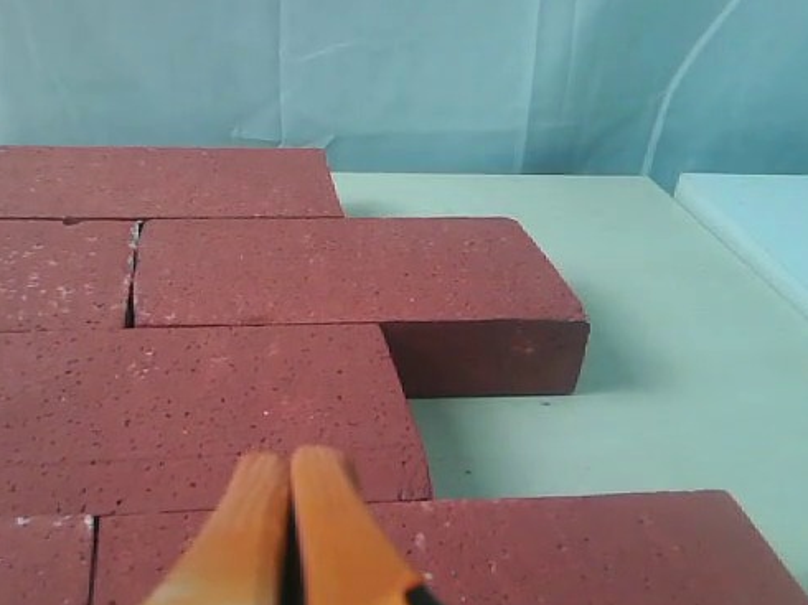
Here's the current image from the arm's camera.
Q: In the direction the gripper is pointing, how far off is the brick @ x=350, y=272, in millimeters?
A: ~324 mm
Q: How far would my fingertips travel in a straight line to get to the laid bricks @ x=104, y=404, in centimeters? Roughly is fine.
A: ~24 cm
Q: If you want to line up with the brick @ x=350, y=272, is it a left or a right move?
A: right
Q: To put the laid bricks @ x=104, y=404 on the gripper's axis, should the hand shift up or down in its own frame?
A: down
